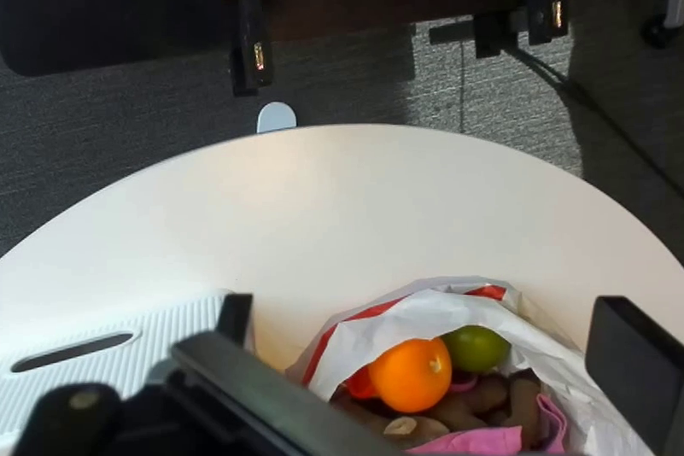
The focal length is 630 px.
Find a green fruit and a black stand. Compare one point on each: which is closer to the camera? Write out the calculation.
Green fruit: pixel (476, 349), depth ~ 57.4 cm
Black stand: pixel (98, 3), depth ~ 49.3 cm
Comparison: 49.3 < 57.4
Answer: black stand
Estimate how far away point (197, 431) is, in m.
0.107
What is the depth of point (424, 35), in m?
1.325
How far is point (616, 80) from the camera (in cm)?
141.3
